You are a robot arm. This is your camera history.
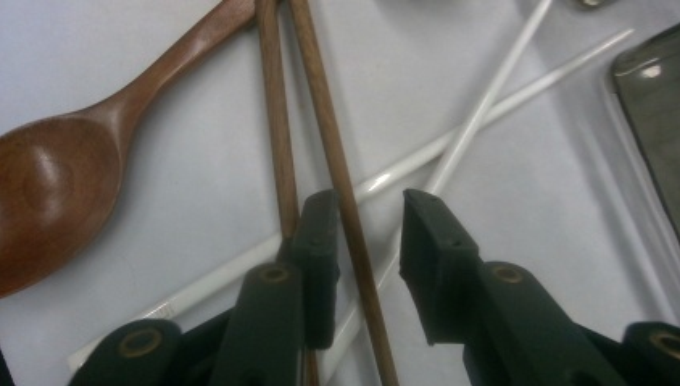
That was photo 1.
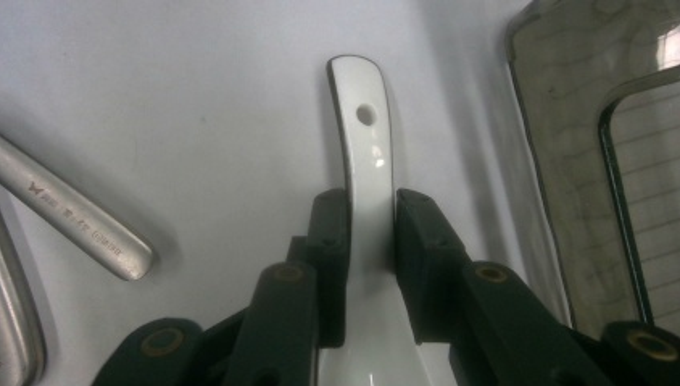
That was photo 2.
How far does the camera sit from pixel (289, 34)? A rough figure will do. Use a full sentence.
Measured from the camera, pixel (289, 34) is 109 mm away.

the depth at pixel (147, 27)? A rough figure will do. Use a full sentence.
As far as I can tell, pixel (147, 27) is 105 mm from the camera.

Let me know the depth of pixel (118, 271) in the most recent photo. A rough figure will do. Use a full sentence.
The distance between the camera and pixel (118, 271) in the most recent photo comes out to 99 mm.

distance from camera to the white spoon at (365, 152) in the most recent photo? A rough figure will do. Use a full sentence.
The distance from the camera to the white spoon at (365, 152) in the most recent photo is 88 mm.

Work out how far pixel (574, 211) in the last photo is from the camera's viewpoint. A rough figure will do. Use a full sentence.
The depth at pixel (574, 211) in the last photo is 103 mm.

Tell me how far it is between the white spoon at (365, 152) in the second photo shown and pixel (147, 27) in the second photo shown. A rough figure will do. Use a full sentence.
A straight line from the white spoon at (365, 152) in the second photo shown to pixel (147, 27) in the second photo shown would be 77 mm long.

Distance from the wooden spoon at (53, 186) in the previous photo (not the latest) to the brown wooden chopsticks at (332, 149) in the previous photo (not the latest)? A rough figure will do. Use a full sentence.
Measured point to point, the brown wooden chopsticks at (332, 149) in the previous photo (not the latest) and the wooden spoon at (53, 186) in the previous photo (not the latest) are 87 mm apart.

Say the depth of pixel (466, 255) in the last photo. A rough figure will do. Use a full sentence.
Pixel (466, 255) in the last photo appears at a camera distance of 70 mm.

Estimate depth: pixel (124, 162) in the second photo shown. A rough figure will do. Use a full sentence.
As far as I can tell, pixel (124, 162) in the second photo shown is 106 mm from the camera.

